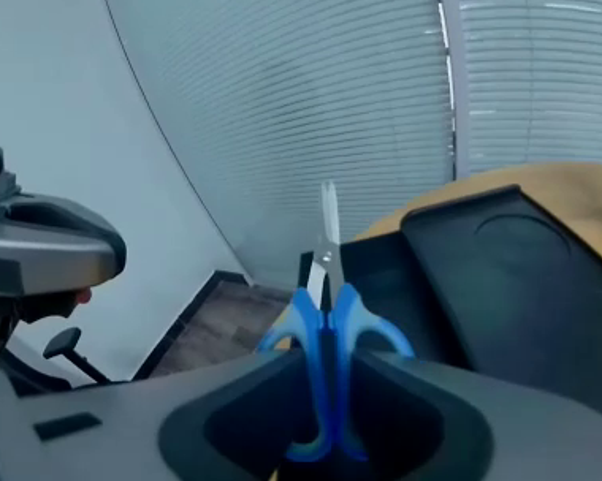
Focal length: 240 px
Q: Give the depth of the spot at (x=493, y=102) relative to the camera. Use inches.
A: Somewhere near 15.4 inches.
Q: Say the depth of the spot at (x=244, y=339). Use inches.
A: Close to 49.5 inches.
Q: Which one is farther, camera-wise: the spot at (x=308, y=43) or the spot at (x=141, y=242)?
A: The spot at (x=141, y=242), by depth.
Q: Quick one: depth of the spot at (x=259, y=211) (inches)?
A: About 38.8 inches.
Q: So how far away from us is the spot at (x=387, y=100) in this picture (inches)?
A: Depth: 20.4 inches.
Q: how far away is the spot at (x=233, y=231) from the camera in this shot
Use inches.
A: 45.7 inches or so.
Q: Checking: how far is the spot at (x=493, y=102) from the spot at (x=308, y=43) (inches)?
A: roughly 18.2 inches
